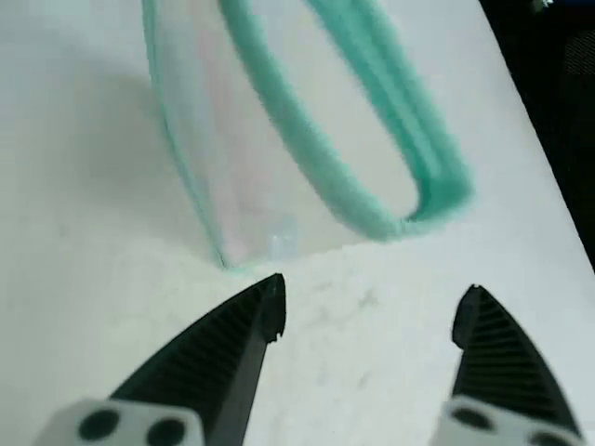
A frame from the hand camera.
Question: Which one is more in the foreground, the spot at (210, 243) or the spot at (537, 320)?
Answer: the spot at (210, 243)

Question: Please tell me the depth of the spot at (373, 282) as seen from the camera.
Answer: 32.0 cm

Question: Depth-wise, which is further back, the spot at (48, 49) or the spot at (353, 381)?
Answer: the spot at (353, 381)

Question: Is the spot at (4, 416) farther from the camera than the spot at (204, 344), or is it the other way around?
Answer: the spot at (4, 416)

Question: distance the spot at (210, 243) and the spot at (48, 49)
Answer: 15.4 cm

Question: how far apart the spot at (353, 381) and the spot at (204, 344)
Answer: 22.9 cm

